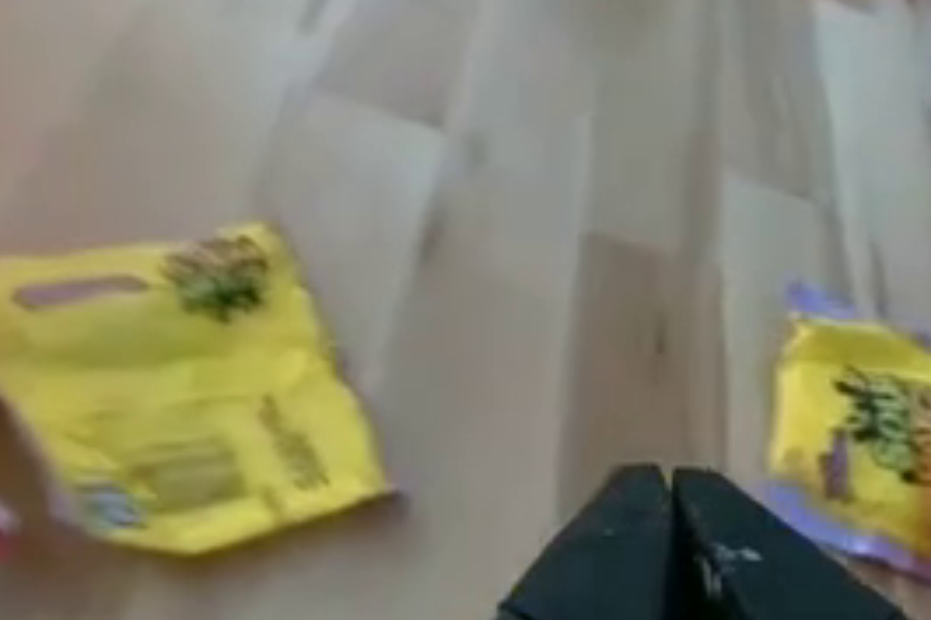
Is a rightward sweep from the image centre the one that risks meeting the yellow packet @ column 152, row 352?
no
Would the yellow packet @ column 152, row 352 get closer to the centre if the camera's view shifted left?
yes
